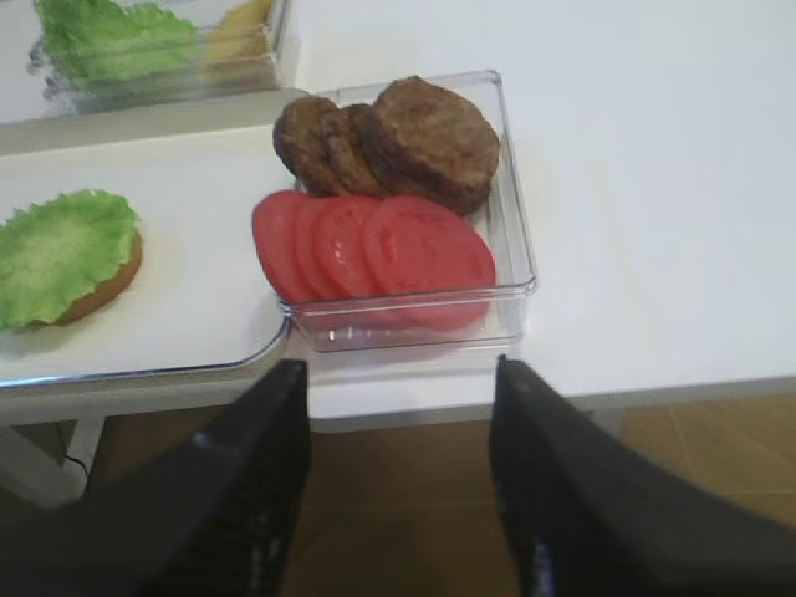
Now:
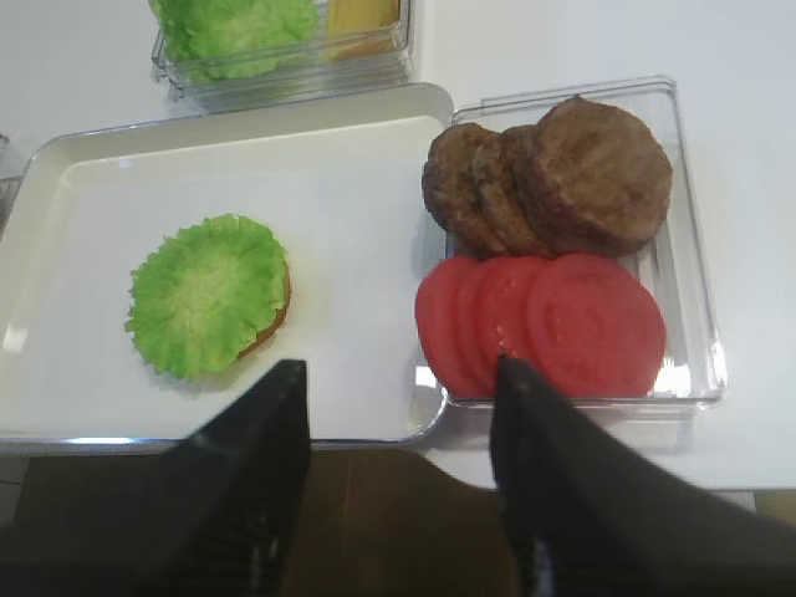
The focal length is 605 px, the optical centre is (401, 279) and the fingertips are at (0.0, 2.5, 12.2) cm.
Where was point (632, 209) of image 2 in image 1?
[462, 162]
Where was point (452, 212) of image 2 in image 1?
[298, 154]
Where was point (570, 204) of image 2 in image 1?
[405, 145]
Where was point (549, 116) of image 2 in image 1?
[390, 85]
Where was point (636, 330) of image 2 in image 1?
[467, 264]
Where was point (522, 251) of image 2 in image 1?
[365, 194]
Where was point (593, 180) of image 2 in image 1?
[429, 137]
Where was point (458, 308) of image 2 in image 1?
[297, 227]
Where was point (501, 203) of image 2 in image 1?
[347, 152]
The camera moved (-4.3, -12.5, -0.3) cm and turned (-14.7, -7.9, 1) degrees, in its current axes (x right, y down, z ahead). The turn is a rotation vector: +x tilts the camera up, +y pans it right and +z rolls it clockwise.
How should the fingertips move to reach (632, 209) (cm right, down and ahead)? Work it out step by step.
Match in image 1: (462, 162)
Lens distortion: small
With the camera's turn undone = (462, 162) rotated by (14.7, 7.9, -1) degrees = (554, -19)
Shift in y = -19 - 209 = -228 px
Pixels from centre = -19 - 279 = -298 px
Depth = (focal length * move down - pixels from centre * move ahead) / shift = (605 * (-12.5) - (-298) * (-0.3)) / (-228) = (-7562.5 - 89.4) / (-228) = -7651.9 / (-228) = 33.6 cm
Right of the camera = (x - centre x) * depth / focal length = (632 - 401) * 33.6 / 605 = 12.8 cm
Down from the camera = (y - centre y) * depth / focal length = (209 - 279) * 33.6 / 605 = -3.9 cm
Offset = (right, down, depth) - fingertips = (12.8, -3.9, 33.6) - (0.0, 2.5, 12.2) = (12.8, -6.4, 21.4) cm
Between the fingers? no
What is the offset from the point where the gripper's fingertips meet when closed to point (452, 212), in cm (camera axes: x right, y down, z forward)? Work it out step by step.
Match in image 1: (298, 154)
Lens distortion: small
With the camera's turn undone = (298, 154) rotated by (14.7, 7.9, -1) degrees = (374, -17)
Shift in y = -17 - 212 = -229 px
Pixels from centre = -17 - 279 = -296 px
Depth = (focal length * move down - pixels from centre * move ahead) / shift = (605 * (-12.5) - (-296) * (-0.3)) / (-229) = (-7562.5 - 88.8) / (-229) = -7651.3 / (-229) = 33.4 cm
Right of the camera = (x - centre x) * depth / focal length = (452 - 401) * 33.4 / 605 = 2.8 cm
Down from the camera = (y - centre y) * depth / focal length = (212 - 279) * 33.4 / 605 = -3.7 cm
Offset = (right, down, depth) - fingertips = (2.8, -3.7, 33.4) - (0.0, 2.5, 12.2) = (2.8, -6.2, 21.2) cm
Between the fingers? no
